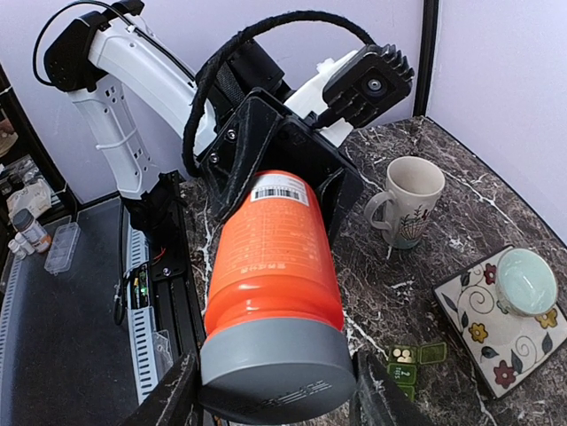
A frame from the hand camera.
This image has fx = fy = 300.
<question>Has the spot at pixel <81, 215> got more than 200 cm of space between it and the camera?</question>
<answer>No</answer>
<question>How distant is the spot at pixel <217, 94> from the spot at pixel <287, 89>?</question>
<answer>Straight line: 7 cm.</answer>
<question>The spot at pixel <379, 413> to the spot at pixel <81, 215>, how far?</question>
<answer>That's roughly 79 cm.</answer>
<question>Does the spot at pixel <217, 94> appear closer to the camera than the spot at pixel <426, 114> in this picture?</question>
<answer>Yes</answer>
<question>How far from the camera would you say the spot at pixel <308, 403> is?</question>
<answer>I'd estimate 8 cm.</answer>
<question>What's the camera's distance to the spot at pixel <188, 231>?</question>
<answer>Close to 58 cm.</answer>
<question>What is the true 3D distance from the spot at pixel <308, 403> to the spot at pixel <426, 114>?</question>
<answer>It comes to 94 cm.</answer>
